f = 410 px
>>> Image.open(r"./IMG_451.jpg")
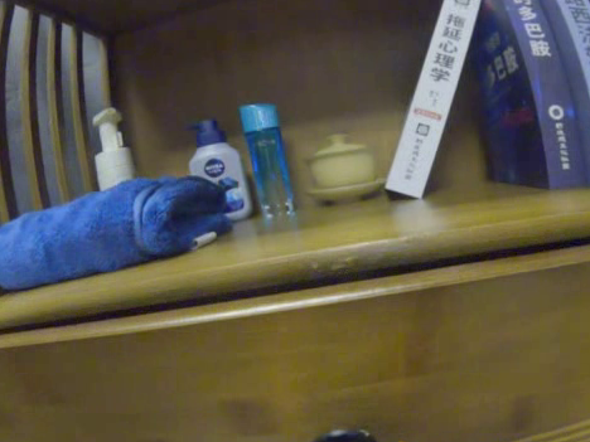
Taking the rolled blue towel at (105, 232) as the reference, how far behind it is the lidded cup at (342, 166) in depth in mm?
~175 millimetres
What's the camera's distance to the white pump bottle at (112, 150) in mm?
~448 millimetres
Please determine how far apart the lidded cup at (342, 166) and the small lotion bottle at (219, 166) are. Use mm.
~139 millimetres
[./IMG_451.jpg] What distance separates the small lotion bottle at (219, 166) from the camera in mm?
~462 millimetres
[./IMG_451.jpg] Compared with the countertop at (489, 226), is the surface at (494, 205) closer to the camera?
no
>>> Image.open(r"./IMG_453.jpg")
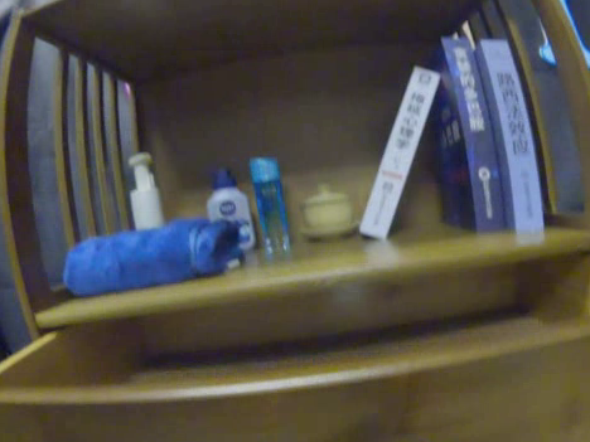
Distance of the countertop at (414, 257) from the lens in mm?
~325 millimetres
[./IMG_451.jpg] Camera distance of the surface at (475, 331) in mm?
~133 millimetres
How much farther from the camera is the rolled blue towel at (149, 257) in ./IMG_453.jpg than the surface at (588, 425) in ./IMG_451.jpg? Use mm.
241 millimetres
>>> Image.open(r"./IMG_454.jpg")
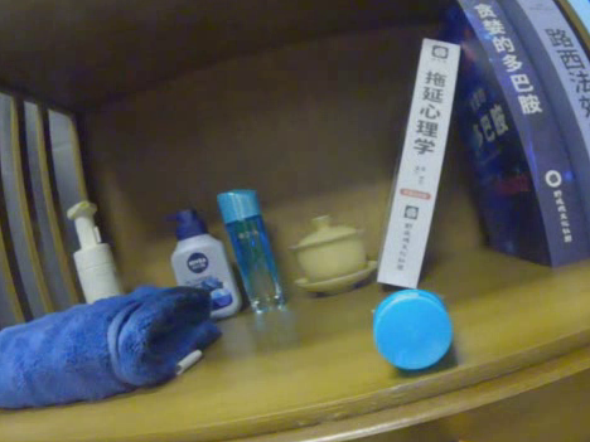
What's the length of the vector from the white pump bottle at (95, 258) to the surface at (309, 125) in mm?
~305 millimetres
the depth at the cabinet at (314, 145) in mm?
~499 millimetres
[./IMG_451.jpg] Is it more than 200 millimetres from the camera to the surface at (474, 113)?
yes
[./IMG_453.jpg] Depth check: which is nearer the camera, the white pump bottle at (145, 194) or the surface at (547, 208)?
the surface at (547, 208)
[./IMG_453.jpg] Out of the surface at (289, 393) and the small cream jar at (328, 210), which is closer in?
the surface at (289, 393)
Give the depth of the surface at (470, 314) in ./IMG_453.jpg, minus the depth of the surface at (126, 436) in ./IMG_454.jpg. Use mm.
285 millimetres
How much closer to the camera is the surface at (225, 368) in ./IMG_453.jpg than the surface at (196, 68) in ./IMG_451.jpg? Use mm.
113 millimetres
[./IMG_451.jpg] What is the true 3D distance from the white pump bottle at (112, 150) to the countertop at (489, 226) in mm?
~422 millimetres
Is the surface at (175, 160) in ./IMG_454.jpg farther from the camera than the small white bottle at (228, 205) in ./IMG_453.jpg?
no
